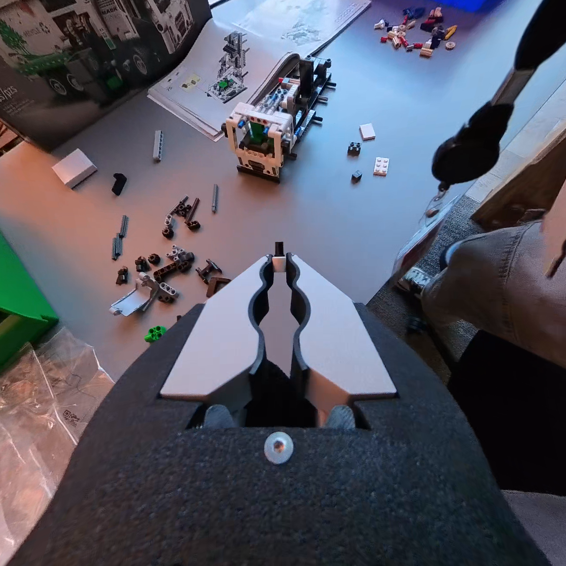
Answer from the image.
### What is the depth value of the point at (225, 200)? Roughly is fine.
12 inches

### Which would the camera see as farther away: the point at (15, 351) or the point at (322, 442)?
The point at (15, 351)

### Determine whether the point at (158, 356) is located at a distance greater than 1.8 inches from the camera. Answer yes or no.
Yes

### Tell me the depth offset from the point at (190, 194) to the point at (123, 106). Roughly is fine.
3 inches

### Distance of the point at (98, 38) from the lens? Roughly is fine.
13 inches

